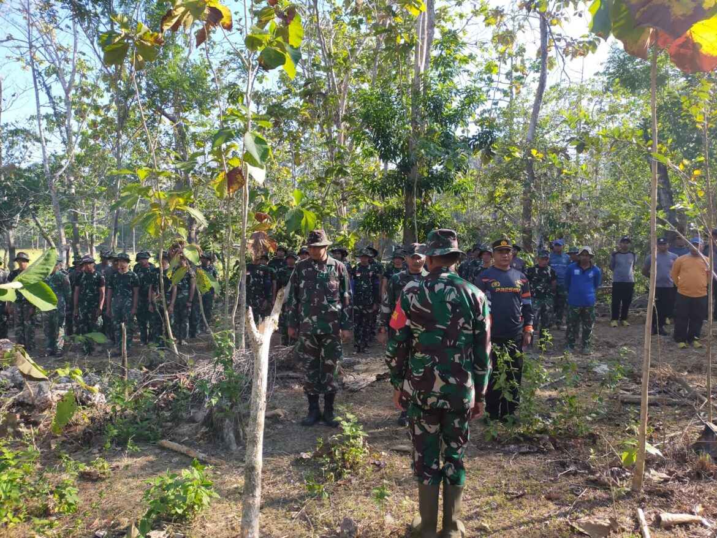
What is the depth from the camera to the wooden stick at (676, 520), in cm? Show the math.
Opposite edges: (655, 520), (702, 520)
Physical size across the line of sight: about 28.9 cm
Apparent size = 702 - 655 = 47 px
Focal length: about 480 px
Distance from the camera = focal length * physical size / apparent size = 480 * 28.9 / 47 = 295.1 cm
